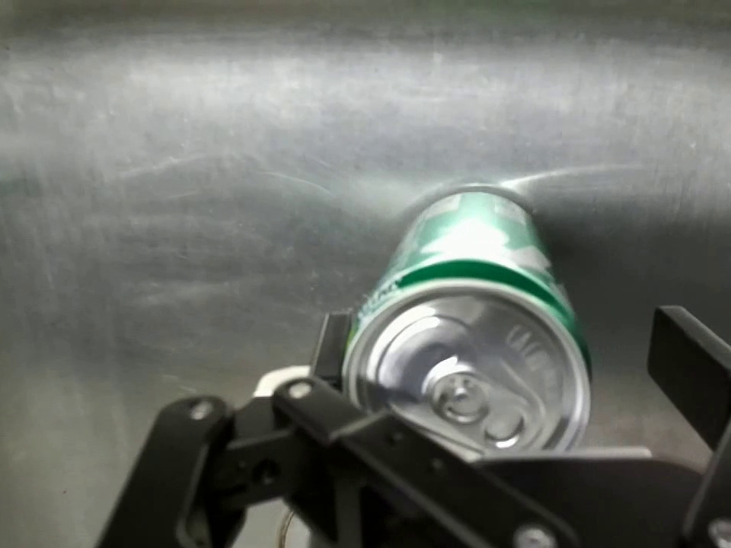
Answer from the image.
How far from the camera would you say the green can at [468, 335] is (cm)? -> 12.2 centimetres
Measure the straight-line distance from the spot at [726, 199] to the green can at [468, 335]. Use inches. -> 5.0 inches
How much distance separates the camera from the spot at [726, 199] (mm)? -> 186 millimetres
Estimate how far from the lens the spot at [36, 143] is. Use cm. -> 22.6 centimetres
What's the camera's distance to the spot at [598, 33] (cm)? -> 18.0 centimetres
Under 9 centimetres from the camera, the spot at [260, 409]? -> no
